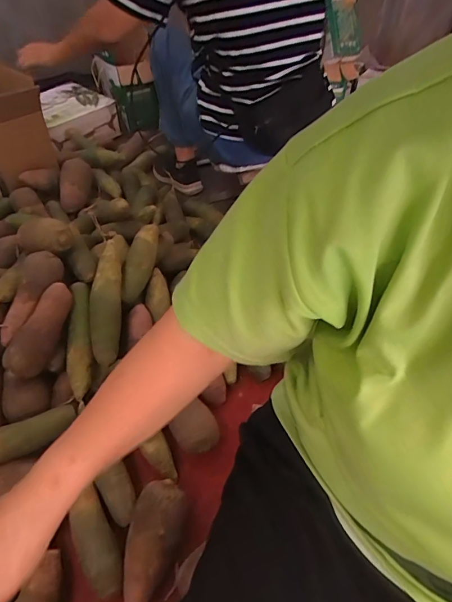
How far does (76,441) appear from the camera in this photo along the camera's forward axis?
1.031 ft

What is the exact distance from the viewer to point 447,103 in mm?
169

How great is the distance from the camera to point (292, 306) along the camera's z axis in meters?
0.243

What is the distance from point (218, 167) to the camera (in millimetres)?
1105

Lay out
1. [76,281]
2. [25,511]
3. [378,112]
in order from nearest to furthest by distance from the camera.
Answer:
[378,112]
[25,511]
[76,281]

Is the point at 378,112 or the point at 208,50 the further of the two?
the point at 208,50

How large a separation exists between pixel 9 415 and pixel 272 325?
0.601 meters

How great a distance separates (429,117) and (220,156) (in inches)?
37.02

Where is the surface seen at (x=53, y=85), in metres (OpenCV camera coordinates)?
(-0.729, -0.914, 1.656)

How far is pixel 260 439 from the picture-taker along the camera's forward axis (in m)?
0.418

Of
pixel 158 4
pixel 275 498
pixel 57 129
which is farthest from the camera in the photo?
pixel 57 129

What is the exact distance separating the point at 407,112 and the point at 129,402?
284 mm

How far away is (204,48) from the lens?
3.071 feet

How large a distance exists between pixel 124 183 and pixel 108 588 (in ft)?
3.722

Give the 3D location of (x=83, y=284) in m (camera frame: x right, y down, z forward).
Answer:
(-0.285, -0.033, 0.782)

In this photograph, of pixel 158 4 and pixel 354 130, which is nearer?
pixel 354 130

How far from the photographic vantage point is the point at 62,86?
1650 mm

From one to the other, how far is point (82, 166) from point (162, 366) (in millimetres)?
1082

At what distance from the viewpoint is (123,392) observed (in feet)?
1.089

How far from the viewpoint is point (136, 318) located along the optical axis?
0.784m

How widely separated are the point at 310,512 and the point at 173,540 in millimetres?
337

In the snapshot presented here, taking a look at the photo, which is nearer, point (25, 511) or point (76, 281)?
point (25, 511)

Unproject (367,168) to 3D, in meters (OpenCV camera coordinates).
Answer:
(0.067, -0.063, 0.186)
